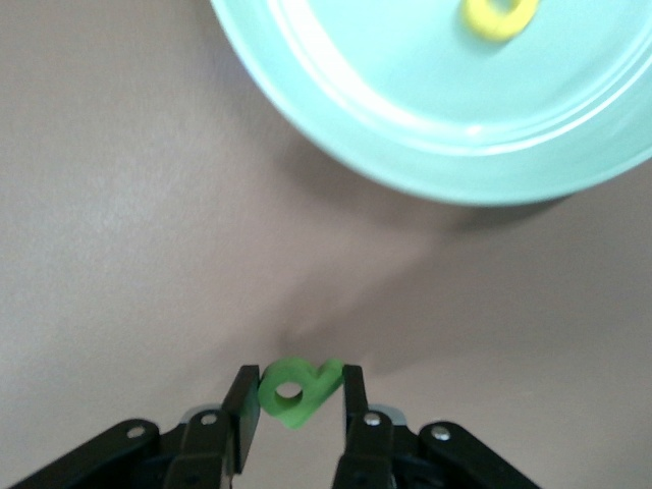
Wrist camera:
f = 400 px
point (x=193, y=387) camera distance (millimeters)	184
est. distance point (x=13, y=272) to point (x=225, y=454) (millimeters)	137
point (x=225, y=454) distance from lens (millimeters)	101
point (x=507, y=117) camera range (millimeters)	154
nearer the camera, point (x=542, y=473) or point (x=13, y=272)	point (x=13, y=272)
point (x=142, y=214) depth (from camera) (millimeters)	166
